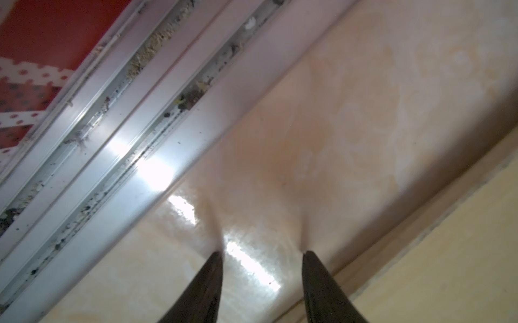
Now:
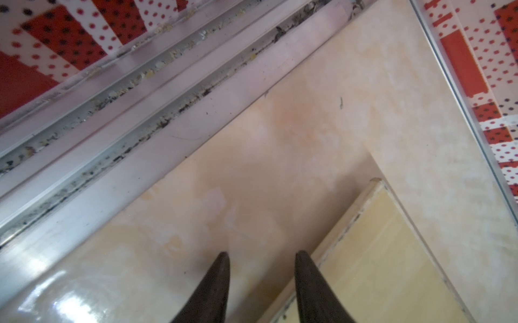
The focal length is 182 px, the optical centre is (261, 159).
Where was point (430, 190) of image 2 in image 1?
out of view
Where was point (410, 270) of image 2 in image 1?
out of view
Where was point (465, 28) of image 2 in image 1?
out of view
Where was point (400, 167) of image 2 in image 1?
out of view
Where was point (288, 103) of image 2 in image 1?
out of view
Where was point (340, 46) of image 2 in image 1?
out of view
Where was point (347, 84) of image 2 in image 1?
out of view
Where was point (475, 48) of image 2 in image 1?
out of view
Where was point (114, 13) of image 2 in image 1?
moved
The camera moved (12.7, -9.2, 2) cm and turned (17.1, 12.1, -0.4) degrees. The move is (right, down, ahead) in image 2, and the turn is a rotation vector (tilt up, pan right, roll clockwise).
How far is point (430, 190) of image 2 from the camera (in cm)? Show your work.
In image 1: out of view, so can't triangulate
Estimated depth ≈ 14.8 cm
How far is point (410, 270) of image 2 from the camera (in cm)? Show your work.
In image 1: out of view, so can't triangulate
Estimated depth ≈ 12.8 cm
